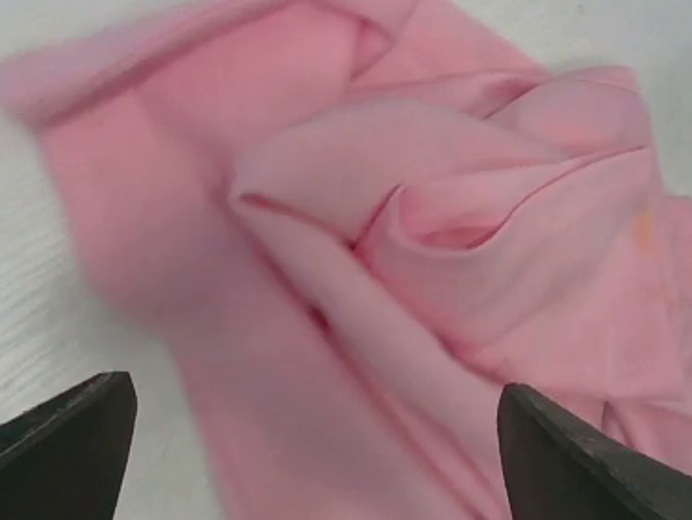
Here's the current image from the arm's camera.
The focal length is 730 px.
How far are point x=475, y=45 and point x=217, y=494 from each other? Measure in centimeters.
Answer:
22.6
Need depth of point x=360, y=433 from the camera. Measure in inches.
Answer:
12.3
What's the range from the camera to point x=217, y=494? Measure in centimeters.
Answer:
29.5
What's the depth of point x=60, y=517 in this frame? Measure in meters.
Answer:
0.110
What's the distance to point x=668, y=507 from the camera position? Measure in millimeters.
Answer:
81
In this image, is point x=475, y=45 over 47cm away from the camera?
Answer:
no
